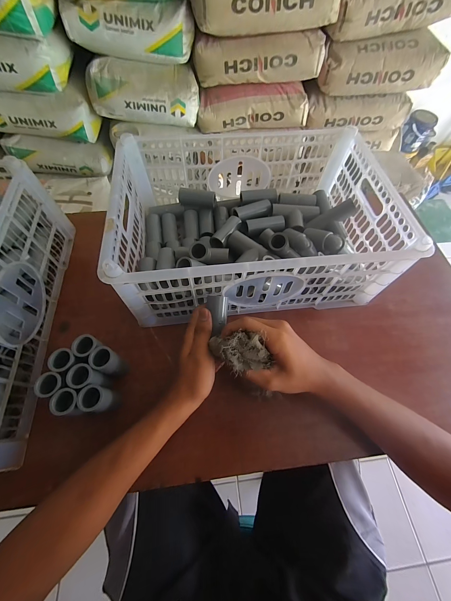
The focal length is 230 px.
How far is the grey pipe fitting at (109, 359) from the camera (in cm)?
32.0
